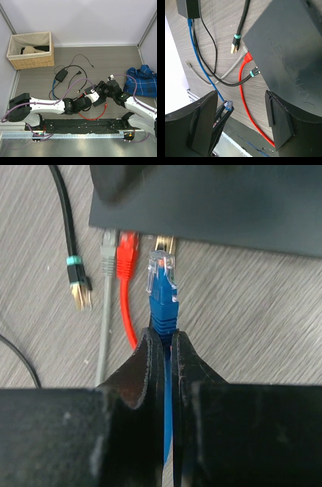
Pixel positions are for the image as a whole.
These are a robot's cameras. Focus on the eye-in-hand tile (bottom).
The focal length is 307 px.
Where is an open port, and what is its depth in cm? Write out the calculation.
Pixel: (165, 241)
Edge pixels: (155, 243), (175, 246)
Apparent size = √((175 − 155)² + (246 − 243)²) = 20 px
True size ≈ 1.4 cm
Depth = focal length × true size ÷ apparent size = 307 × 1.4 ÷ 20 = 21.5 cm
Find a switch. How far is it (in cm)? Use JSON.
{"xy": [252, 198], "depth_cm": 17.7}
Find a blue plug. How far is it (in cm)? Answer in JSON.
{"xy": [162, 280], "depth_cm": 12.9}
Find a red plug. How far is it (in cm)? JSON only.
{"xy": [126, 246], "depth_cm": 21.6}
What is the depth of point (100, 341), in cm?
23.6
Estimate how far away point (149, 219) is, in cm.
19.9
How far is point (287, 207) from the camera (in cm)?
17.1
